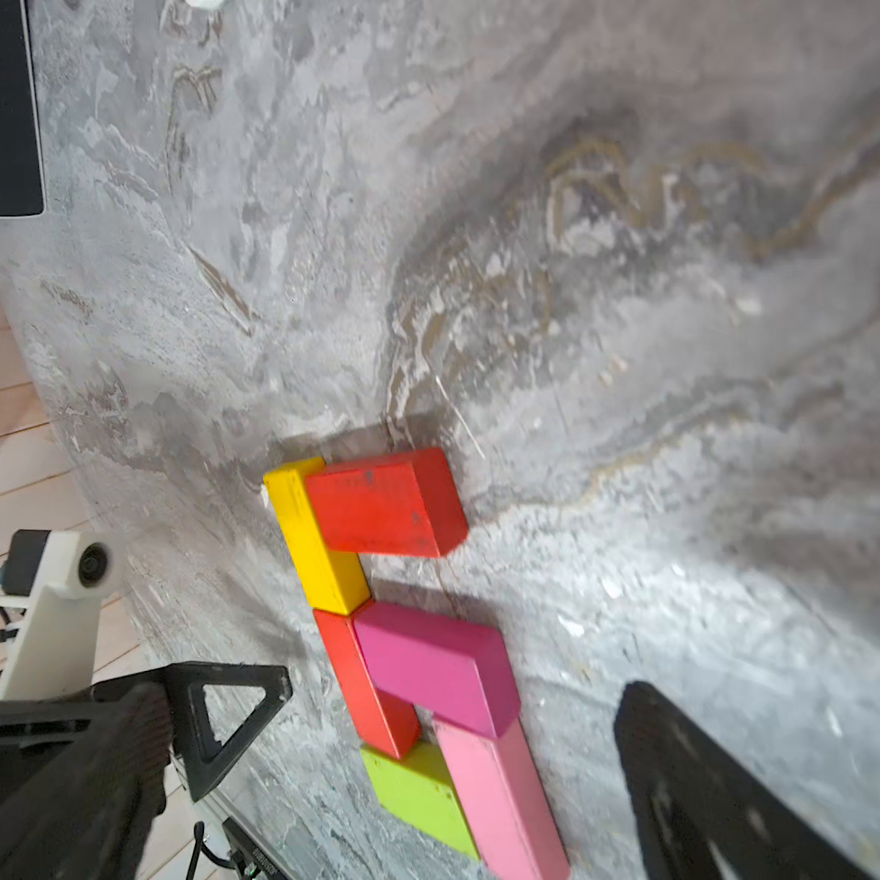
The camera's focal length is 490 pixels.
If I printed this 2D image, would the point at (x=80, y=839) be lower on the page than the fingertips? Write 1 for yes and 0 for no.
1
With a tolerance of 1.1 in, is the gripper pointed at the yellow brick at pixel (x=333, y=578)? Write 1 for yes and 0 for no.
0
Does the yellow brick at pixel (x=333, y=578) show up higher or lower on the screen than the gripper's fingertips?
Higher
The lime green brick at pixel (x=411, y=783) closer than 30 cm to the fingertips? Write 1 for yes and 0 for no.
1
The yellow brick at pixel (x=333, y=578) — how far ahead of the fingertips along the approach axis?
Approx. 0.091 m
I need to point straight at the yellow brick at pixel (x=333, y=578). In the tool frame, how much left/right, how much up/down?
Left: 0.027 m / down: 0.049 m
